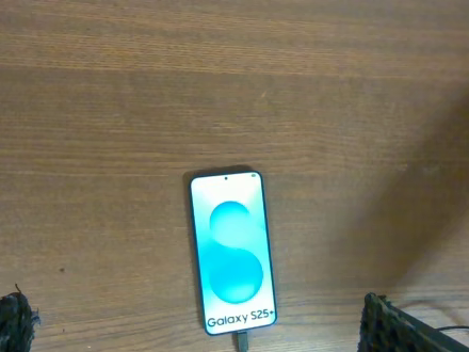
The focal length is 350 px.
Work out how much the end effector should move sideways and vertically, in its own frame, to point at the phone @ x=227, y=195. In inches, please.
1.0 to the right and 3.3 down
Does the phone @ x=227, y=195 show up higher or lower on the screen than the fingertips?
higher
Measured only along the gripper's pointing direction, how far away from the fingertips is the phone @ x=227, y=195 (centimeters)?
24.0
